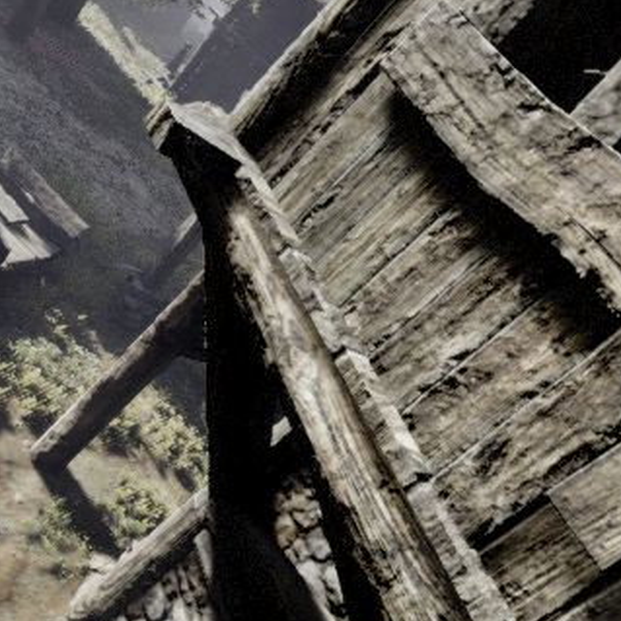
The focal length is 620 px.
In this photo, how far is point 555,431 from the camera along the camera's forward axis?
59.0 inches

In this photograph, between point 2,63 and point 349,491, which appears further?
point 2,63

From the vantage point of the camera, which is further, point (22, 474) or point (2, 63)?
point (2, 63)

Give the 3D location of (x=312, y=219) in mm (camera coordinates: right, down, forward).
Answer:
(21, -337, 2418)

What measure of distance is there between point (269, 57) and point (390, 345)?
23.4 meters

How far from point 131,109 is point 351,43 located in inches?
807

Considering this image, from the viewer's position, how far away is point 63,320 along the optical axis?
10.3 metres

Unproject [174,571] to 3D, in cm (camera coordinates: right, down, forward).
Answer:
(-116, 228, 543)

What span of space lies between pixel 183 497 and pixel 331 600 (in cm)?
532

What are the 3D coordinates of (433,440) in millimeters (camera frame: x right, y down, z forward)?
(362, 384, 1761)

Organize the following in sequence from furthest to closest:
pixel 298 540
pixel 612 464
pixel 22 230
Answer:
pixel 22 230, pixel 298 540, pixel 612 464

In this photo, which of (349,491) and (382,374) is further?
(382,374)

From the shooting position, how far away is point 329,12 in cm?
263

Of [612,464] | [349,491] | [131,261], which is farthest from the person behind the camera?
[131,261]

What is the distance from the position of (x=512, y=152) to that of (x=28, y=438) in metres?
7.62

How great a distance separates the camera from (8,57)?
56.3 feet

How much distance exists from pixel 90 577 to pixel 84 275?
562 centimetres

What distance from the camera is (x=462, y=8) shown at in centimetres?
217

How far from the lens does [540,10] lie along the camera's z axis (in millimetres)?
2022

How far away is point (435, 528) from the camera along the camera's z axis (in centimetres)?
156

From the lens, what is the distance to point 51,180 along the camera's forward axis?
44.1ft

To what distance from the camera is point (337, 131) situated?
2488mm

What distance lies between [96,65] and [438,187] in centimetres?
2353
